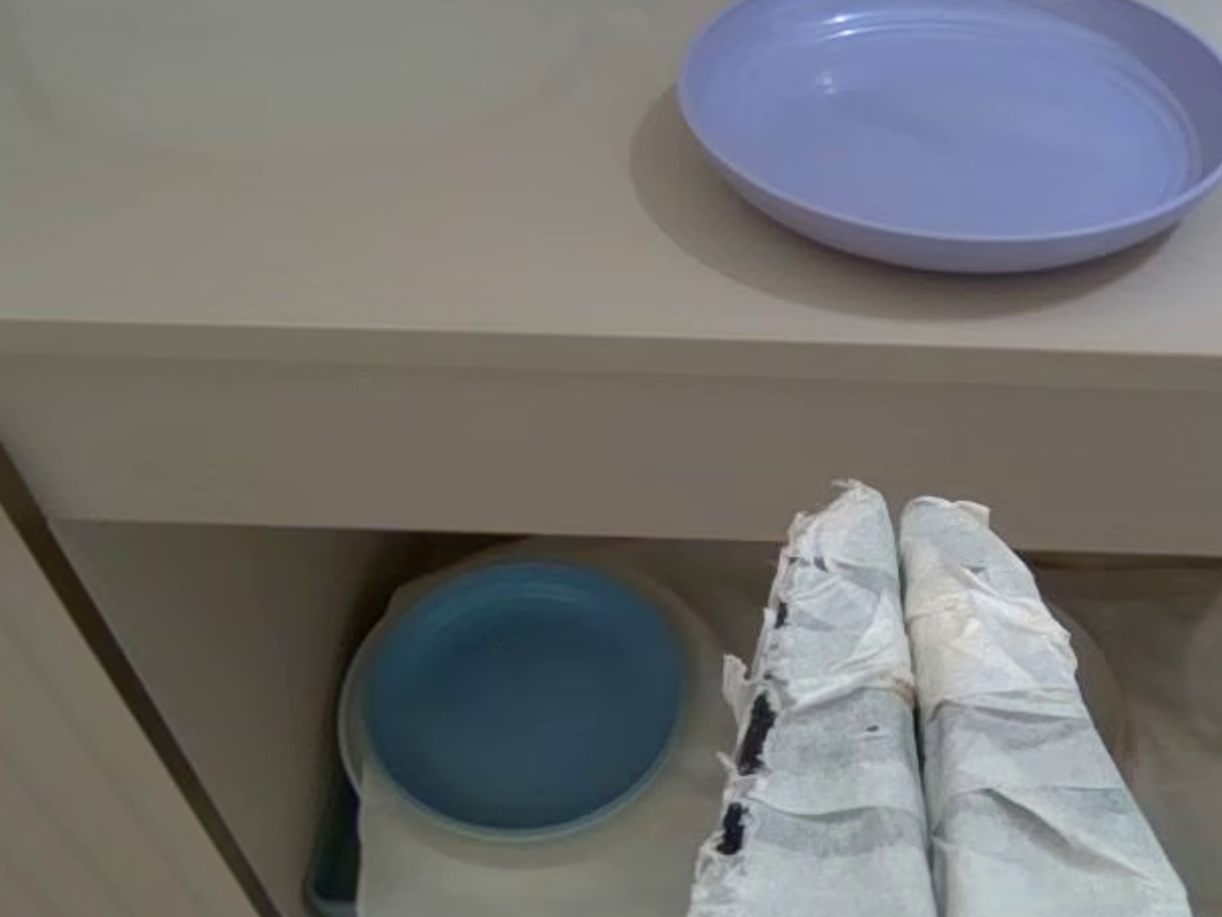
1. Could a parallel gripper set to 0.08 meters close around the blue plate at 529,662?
No
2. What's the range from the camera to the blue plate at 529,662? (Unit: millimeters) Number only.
844
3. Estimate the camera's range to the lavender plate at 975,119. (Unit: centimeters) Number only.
49
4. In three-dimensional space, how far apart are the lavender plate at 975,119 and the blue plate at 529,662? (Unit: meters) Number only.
0.48
